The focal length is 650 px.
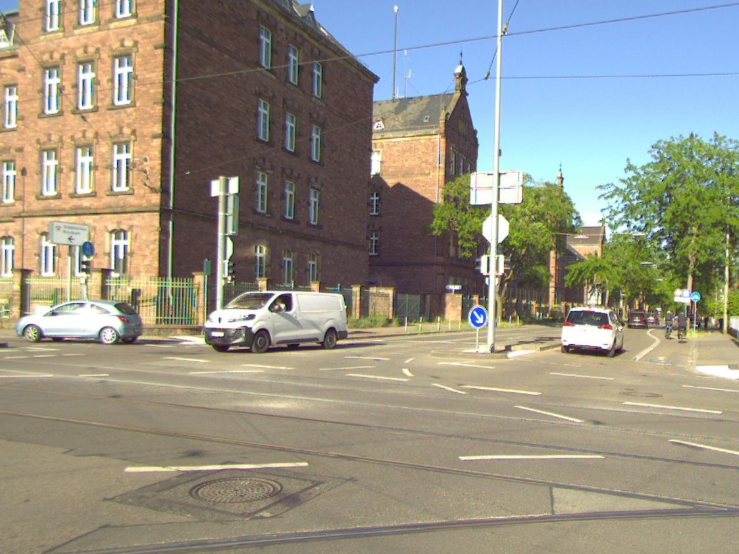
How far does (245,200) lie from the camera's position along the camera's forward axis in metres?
35.2

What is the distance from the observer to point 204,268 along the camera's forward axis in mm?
29045

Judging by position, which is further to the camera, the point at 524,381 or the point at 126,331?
the point at 126,331

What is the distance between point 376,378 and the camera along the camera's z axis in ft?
42.0

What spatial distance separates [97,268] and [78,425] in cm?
2211

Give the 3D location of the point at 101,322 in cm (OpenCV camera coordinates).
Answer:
(-891, 150, 2257)

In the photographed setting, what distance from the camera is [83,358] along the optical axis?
16.4 m

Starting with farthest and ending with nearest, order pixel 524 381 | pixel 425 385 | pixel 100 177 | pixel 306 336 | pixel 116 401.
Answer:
pixel 100 177
pixel 306 336
pixel 524 381
pixel 425 385
pixel 116 401

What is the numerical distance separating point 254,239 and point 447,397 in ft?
87.8

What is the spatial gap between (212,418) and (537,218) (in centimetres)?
5212

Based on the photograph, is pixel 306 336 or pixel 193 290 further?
pixel 193 290

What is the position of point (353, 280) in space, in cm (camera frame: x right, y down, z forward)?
(-107, 28, 4561)

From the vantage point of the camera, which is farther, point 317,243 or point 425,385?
point 317,243

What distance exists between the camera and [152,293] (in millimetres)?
29621

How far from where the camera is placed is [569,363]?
1765 centimetres

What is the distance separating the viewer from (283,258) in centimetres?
3860

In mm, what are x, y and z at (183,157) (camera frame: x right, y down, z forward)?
(-8526, -5293, 31304)

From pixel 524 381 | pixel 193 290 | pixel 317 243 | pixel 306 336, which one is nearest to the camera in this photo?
pixel 524 381

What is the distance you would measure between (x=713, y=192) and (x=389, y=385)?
43.4 meters

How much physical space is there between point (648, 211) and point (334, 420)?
49.4 m

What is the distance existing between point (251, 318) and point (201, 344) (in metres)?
4.15

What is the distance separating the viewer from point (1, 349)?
18.3 meters

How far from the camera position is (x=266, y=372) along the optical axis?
13388 mm
